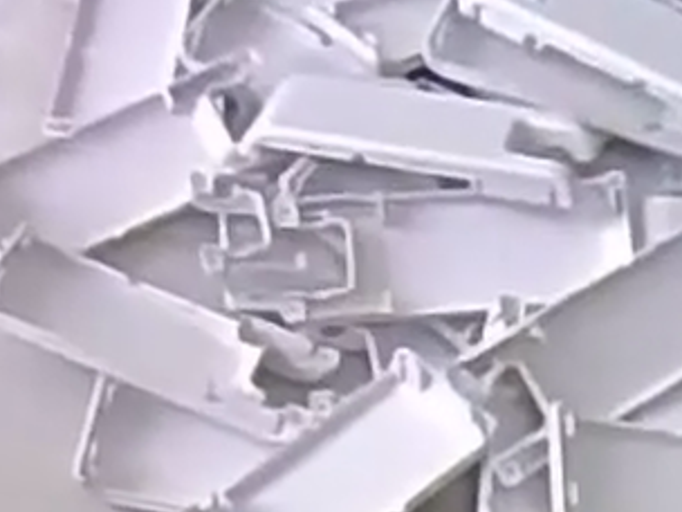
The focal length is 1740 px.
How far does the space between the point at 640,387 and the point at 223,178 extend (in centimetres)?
14.2

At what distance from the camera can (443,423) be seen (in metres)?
0.488

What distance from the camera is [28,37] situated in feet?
2.113

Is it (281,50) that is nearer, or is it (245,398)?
(245,398)

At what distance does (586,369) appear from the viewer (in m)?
0.503

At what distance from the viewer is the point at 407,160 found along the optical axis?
20.77 inches

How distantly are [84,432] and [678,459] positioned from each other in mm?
166

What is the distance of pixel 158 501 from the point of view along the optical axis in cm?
48.1

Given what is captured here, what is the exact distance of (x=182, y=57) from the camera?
0.572m

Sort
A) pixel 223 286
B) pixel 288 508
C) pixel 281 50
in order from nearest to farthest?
1. pixel 288 508
2. pixel 223 286
3. pixel 281 50

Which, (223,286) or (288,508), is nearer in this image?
(288,508)

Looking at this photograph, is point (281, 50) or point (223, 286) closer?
point (223, 286)

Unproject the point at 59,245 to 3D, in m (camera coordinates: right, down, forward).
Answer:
(-0.086, -0.003, 0.529)

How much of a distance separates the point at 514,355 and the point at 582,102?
0.333ft

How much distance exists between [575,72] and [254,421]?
15.7 centimetres

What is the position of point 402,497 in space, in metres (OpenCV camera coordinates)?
(0.017, 0.066, 0.475)

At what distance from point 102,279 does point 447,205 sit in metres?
0.107

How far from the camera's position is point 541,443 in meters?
0.489

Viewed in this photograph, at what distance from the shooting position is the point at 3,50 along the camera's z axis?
2.112ft

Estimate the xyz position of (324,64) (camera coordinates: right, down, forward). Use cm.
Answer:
(-0.6, -6.2, 57.6)

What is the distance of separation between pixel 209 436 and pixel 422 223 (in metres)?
0.095

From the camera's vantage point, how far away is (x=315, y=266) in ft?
1.751

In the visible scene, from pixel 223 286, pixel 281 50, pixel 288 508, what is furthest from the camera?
pixel 281 50
